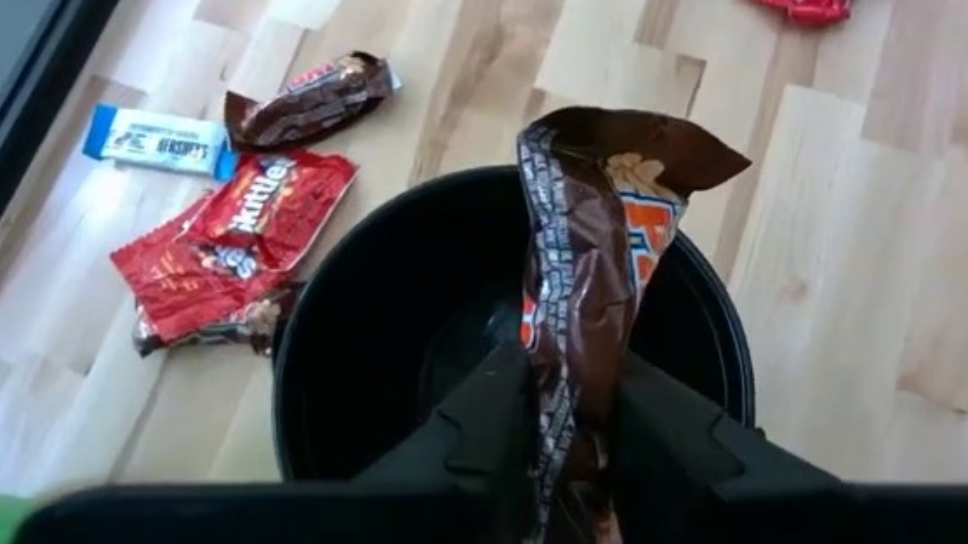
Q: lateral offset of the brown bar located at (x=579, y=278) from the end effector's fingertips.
Right 0.1 centimetres.
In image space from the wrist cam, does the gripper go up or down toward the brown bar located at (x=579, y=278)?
Up.
